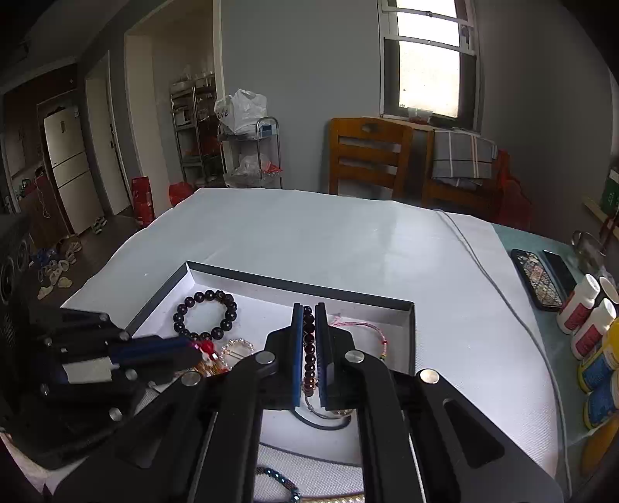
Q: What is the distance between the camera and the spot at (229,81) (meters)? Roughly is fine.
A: 1.11 m
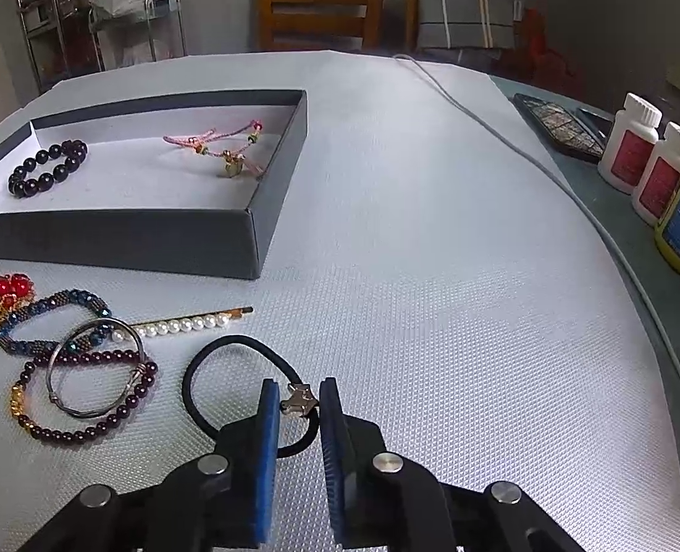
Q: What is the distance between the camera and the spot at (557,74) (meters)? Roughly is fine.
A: 0.86 m
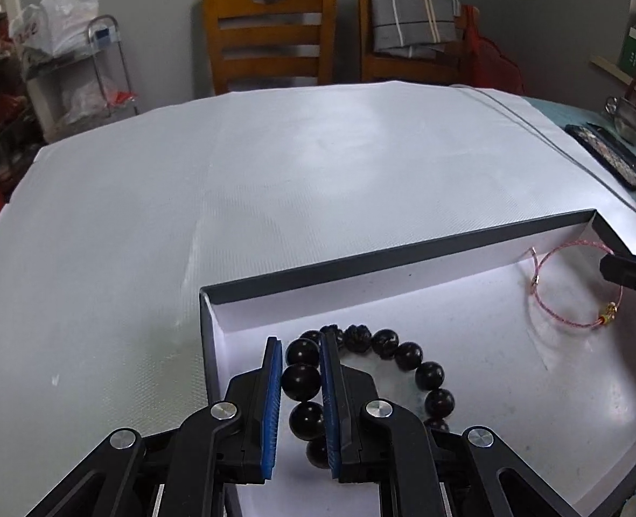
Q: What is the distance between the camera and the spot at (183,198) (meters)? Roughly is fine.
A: 0.25 m
